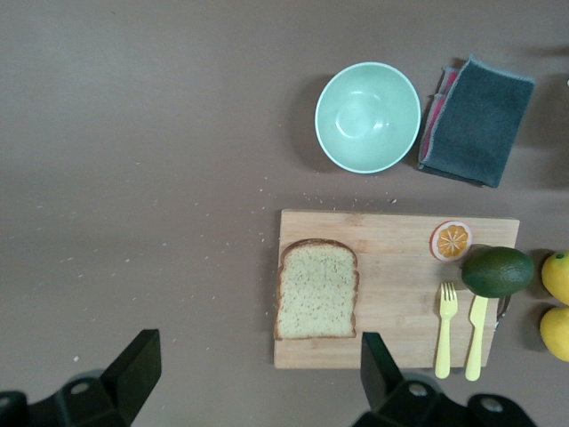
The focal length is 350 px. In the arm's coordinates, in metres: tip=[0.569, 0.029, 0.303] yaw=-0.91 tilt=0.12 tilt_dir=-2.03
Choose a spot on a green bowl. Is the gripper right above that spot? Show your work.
Green bowl: pixel (368, 107)
Going straight down, the gripper lands at: (264, 209)
Error right in the image ~ 0.128 m
Error up in the image ~ 0.127 m
Image right, in the arm's axes = (cos(yaw), sin(yaw)) = (cos(-0.91), sin(-0.91)) = (0.614, -0.790)
Image up, in the arm's axes = (-sin(yaw), cos(yaw)) = (0.790, 0.614)
Move = error right * image right + error up * image up = 0.128 * (0.614, -0.790) + 0.127 * (0.790, 0.614) = (0.179, -0.023) m
New position = tip + move = (0.569, 0.029) + (0.179, -0.023) = (0.748, 0.006) m
Length of the move = sqrt(0.179**2 + (-0.023)**2) = 0.180 m
Lined up (within 0.02 m)? 0.180 >= 0.02, so no
